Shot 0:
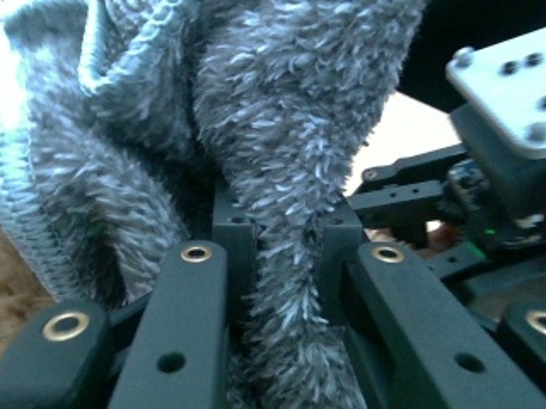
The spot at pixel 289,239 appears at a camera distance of 3.4 inches.
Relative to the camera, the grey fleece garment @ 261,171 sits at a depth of 3.6 inches.
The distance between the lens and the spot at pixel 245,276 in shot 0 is 3.4 inches.
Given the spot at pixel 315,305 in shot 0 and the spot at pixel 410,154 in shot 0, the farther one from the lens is the spot at pixel 410,154 in shot 0.
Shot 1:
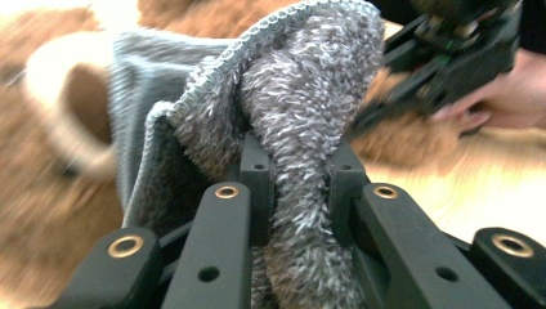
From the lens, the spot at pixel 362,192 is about 3.0 inches away.
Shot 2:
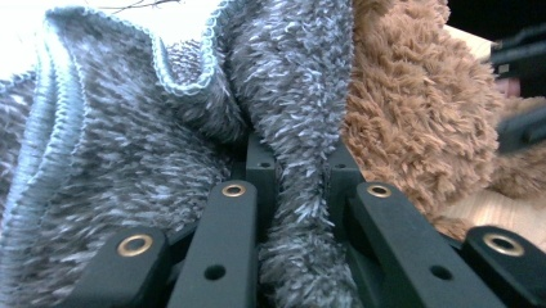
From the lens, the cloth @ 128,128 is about 3.5 inches away.
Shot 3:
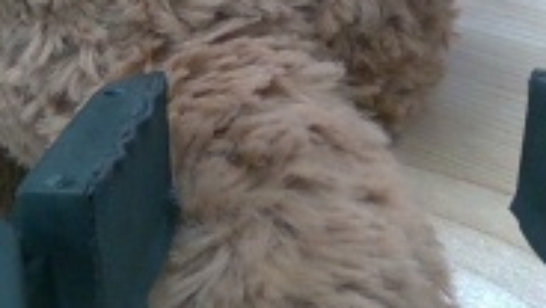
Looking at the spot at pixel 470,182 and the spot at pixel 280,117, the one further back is the spot at pixel 470,182.
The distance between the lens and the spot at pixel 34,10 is 5.0 inches.
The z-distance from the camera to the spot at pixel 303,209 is 3.9 inches.
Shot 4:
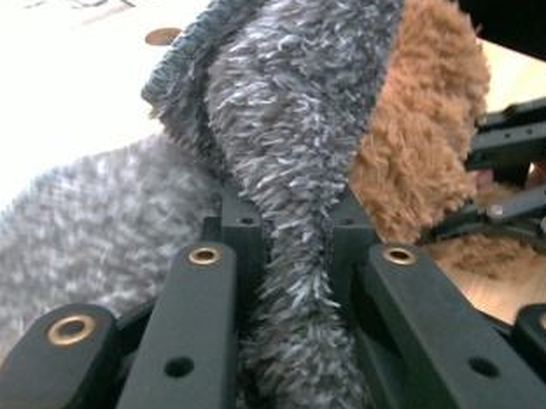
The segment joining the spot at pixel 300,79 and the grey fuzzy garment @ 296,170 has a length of 0.9 inches.
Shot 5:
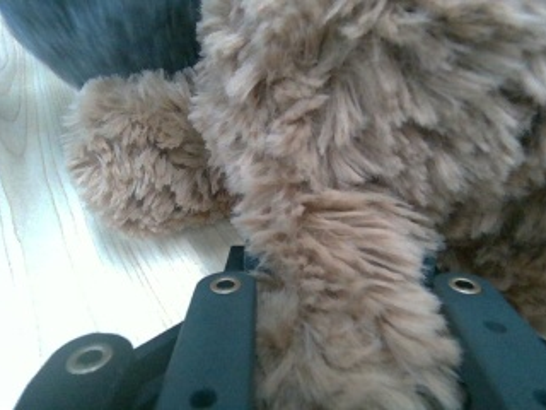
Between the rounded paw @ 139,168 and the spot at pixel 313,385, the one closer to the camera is the spot at pixel 313,385.
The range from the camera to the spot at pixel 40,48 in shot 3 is 5.0 inches.
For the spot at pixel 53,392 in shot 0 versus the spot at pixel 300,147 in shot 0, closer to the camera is the spot at pixel 53,392 in shot 0.
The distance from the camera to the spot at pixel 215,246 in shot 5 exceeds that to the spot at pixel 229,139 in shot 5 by 2.2 inches.
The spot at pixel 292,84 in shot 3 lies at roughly 4.6 inches from the camera.
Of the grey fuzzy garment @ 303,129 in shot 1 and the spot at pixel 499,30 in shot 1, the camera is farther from the spot at pixel 499,30 in shot 1.
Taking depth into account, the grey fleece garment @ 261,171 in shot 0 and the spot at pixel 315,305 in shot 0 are 1.4 inches apart.
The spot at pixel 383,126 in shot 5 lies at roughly 2.9 inches from the camera.
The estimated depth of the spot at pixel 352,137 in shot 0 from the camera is 3.7 inches.
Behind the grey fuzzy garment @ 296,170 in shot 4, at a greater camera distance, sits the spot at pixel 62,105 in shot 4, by 10.2 inches.
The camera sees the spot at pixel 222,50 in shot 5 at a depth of 3.0 inches.
